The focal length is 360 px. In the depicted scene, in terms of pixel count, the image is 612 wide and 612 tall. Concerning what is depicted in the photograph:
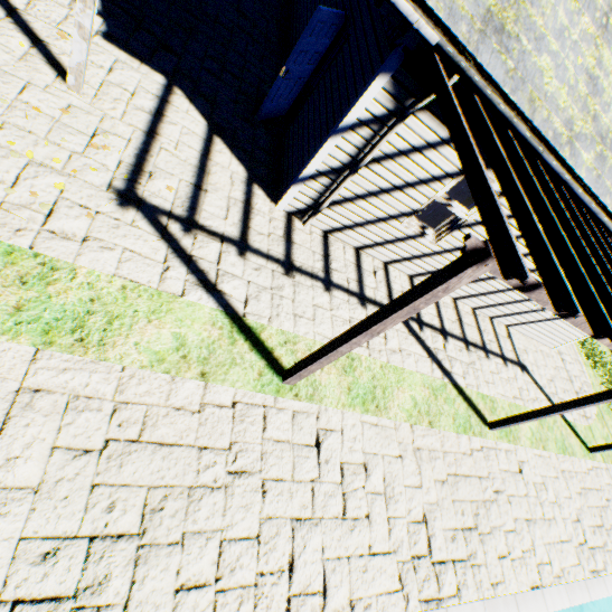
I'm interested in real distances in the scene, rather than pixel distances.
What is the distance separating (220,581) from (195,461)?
1.09 metres

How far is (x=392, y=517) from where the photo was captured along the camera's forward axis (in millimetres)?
4684

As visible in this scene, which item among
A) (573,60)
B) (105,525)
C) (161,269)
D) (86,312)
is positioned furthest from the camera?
(573,60)

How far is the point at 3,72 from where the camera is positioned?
459 centimetres

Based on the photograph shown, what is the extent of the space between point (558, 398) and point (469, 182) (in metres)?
9.42

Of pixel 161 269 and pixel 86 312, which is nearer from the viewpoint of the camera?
pixel 86 312

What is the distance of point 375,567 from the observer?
13.8 feet

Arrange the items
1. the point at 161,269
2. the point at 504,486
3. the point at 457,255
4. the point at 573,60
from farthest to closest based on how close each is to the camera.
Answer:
1. the point at 457,255
2. the point at 504,486
3. the point at 573,60
4. the point at 161,269

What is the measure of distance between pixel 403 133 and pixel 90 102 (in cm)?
437

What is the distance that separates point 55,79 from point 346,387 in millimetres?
5737

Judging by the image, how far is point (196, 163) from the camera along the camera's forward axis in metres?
5.74

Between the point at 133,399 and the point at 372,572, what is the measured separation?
340 centimetres

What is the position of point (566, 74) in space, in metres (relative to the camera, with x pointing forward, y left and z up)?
(4.90, -3.66, 3.24)

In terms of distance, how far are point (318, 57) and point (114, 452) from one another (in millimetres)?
7460

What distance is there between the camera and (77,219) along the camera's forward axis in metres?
4.21

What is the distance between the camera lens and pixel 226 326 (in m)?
4.65

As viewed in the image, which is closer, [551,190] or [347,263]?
[551,190]

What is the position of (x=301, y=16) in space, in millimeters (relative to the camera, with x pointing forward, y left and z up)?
(9390, 81, 7424)

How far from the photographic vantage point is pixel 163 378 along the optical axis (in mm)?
3898

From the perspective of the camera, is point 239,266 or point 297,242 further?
point 297,242

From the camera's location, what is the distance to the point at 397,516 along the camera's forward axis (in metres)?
4.74

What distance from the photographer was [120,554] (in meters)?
3.02

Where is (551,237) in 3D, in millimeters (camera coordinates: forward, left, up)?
(3929, -2784, 770)
